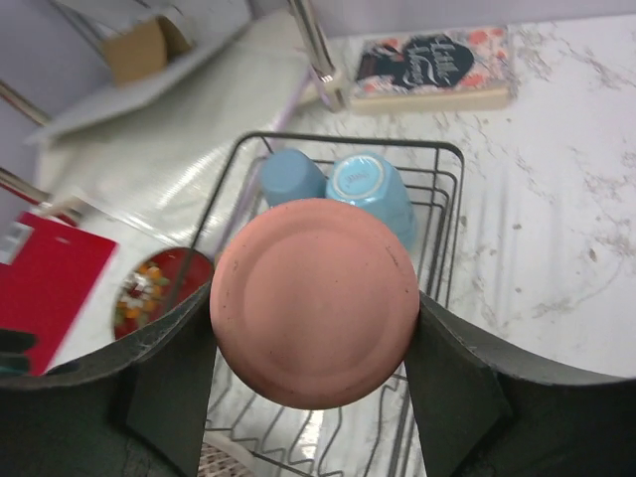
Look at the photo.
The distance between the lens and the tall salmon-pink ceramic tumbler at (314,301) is 11 cm.
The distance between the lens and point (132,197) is 54 cm.
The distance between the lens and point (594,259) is 39 cm.
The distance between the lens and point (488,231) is 43 cm.
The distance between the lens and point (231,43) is 60 cm.
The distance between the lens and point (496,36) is 52 cm.
